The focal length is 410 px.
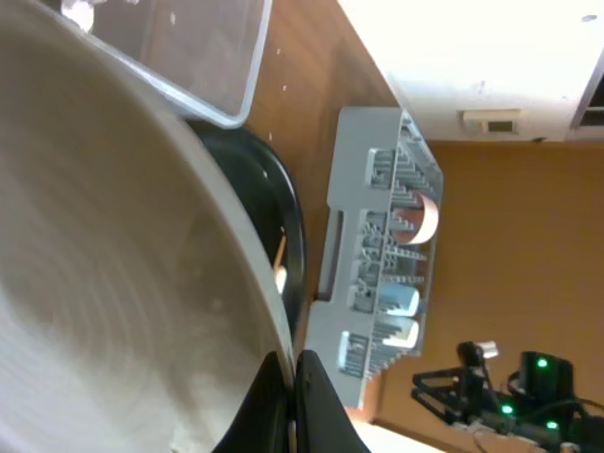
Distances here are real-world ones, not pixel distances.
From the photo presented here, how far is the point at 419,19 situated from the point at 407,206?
38.0cm

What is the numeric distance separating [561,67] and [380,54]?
0.32 meters

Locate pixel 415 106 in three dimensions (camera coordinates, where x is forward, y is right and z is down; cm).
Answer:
(96.9, 26.9, -28.4)

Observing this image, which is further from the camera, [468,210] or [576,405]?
[468,210]

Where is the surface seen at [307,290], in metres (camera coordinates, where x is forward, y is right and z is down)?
(0.638, 0.009, 0.099)

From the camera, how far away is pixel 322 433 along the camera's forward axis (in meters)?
0.06

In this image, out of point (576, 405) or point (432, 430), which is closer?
point (576, 405)

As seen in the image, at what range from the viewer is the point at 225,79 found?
0.28 m

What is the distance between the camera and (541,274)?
3.227ft

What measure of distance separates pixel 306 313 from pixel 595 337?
728 mm

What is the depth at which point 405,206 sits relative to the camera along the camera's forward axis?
895 millimetres

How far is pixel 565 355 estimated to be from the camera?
939mm

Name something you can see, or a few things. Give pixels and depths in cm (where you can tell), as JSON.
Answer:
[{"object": "white cup", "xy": [397, 334], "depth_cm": 84.8}, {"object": "plate", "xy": [42, 252]}, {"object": "light-blue cup", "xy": [394, 302], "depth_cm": 83.6}, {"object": "rack", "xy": [357, 189], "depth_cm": 64.3}]

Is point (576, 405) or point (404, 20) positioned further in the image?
point (404, 20)

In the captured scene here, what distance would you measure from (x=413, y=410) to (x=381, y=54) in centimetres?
86.6

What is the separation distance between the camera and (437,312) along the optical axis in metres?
1.08

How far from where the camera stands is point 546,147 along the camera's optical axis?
1010mm

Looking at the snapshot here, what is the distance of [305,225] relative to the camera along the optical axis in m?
0.60
